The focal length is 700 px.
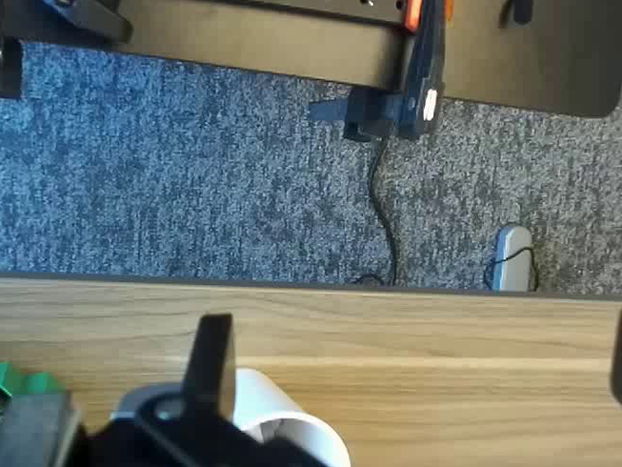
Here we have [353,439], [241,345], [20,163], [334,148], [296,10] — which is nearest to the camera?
[296,10]

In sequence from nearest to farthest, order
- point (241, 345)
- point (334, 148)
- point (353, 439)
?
point (241, 345), point (353, 439), point (334, 148)

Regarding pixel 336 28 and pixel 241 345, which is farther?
pixel 241 345

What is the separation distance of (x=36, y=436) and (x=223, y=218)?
1062 millimetres

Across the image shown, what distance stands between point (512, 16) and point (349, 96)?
0.411 feet

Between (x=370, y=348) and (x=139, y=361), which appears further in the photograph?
(x=370, y=348)

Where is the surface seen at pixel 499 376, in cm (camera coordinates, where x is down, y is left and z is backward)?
(11.5, -15.0, -55.4)

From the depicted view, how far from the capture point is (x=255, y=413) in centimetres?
40.1

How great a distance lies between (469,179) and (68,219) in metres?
0.680

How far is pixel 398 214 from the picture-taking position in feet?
3.995

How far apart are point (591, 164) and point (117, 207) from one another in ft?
2.757

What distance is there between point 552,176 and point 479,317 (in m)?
0.807

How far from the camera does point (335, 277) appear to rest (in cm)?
121.1

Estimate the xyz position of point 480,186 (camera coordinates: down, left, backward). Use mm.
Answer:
(-83, -299, -1243)

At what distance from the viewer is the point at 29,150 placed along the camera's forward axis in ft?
3.551

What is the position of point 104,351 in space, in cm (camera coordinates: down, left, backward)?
(7.9, 13.8, -46.0)

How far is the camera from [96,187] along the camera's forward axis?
3.641 feet

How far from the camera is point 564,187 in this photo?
127.7 cm

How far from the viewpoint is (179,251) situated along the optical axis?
1.149 meters

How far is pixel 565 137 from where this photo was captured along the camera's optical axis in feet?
4.146

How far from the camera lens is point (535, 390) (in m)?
0.566

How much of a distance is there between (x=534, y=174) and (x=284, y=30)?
91.7 cm

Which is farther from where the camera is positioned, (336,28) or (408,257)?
(408,257)
